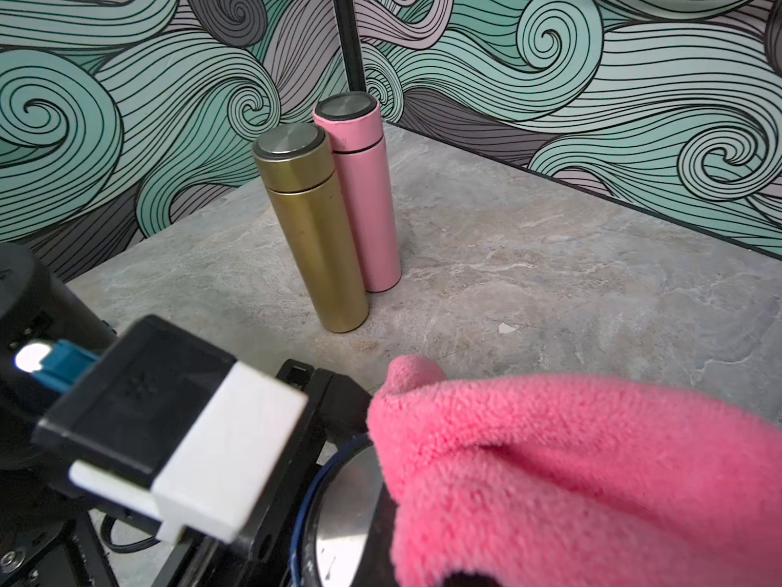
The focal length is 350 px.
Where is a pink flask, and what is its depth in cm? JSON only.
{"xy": [348, 115], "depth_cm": 31.5}
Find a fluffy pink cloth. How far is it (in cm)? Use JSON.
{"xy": [563, 483], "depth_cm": 6.3}
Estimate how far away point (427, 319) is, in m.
0.44
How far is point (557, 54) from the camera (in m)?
0.55
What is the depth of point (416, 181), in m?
0.65
